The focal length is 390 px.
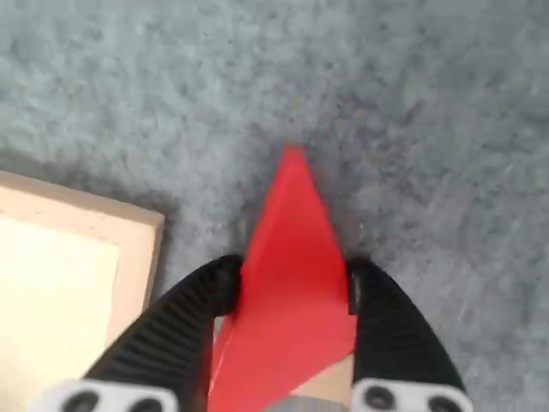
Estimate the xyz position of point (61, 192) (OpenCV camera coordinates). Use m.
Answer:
(-0.059, -0.004, 0.104)

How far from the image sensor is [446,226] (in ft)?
0.361

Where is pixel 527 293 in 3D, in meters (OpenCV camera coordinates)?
(0.075, 0.027, 0.119)

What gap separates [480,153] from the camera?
0.101m

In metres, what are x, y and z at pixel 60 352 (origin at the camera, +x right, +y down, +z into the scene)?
(-0.075, 0.049, 0.131)

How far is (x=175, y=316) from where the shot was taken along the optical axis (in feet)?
0.311

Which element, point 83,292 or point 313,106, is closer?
point 313,106

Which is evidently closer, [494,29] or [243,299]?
[494,29]

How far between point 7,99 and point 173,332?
0.072m

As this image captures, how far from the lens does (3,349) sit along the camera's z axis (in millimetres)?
132

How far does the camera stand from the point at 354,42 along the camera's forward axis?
0.091 meters

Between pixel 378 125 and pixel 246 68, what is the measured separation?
1.41 inches

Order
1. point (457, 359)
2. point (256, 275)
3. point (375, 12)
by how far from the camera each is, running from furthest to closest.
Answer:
1. point (457, 359)
2. point (256, 275)
3. point (375, 12)

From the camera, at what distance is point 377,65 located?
0.093 metres

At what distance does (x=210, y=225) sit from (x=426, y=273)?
66mm

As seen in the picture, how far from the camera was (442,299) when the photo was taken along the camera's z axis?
121 mm

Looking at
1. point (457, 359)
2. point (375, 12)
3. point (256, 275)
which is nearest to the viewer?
point (375, 12)

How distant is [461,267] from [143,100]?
0.329ft

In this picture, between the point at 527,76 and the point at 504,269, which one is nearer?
the point at 527,76

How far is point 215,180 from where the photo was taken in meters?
0.106

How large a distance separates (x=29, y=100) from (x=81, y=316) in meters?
0.067

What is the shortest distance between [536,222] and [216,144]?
0.300 ft

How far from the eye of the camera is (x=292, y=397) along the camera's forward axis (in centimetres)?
14.2
